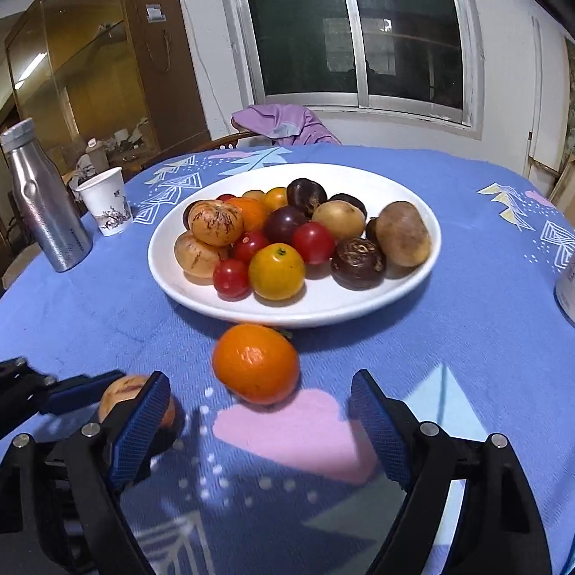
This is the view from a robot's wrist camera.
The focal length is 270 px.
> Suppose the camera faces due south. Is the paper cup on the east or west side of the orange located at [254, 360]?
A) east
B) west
A)
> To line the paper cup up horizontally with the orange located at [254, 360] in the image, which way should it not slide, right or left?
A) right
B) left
B)
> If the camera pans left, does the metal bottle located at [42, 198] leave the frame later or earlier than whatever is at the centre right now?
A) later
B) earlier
A)
